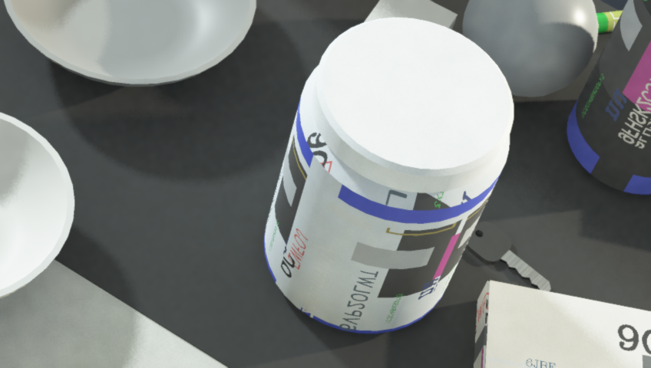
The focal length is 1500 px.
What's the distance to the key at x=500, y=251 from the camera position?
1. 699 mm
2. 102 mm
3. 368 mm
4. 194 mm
1.
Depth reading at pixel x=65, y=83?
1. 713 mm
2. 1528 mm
1.
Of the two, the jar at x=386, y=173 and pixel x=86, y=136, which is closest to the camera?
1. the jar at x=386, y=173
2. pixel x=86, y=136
1.
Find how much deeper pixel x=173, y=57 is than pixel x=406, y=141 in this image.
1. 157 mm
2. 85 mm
1.
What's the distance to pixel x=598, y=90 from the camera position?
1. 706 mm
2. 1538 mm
1.
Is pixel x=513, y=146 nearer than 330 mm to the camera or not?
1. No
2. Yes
1.
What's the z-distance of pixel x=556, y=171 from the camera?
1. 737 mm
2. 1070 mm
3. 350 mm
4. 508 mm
1.
